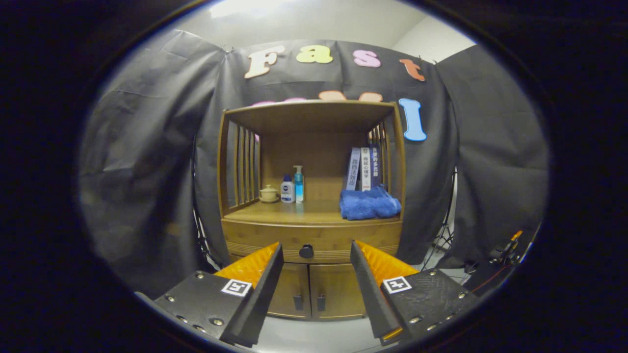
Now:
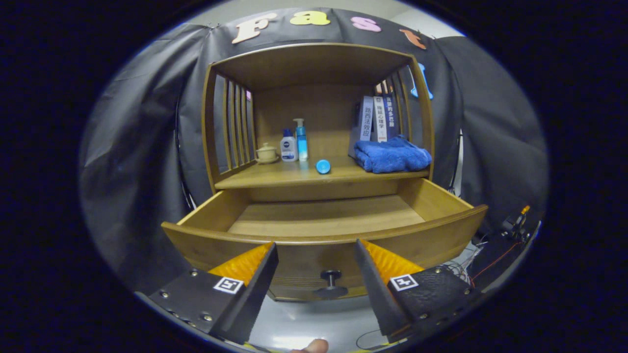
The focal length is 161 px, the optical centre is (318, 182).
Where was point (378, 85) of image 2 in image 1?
[370, 132]
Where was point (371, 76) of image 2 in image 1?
[363, 123]
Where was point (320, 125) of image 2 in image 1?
[317, 171]
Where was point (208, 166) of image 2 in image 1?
[220, 200]
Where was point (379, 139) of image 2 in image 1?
[364, 188]
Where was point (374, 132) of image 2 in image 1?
[360, 181]
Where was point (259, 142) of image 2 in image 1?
[264, 182]
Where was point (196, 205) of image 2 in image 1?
[203, 227]
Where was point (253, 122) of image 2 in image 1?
[260, 164]
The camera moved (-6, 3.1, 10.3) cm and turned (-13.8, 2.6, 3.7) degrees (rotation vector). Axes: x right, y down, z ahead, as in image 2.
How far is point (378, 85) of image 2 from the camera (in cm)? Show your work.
Match in image 1: (370, 132)
Lens distortion: too large to triangulate
Depth by eye ≈ 54.1 cm
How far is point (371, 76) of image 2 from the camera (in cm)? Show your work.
Match in image 1: (363, 123)
Lens distortion: too large to triangulate
Depth by eye ≈ 46.4 cm
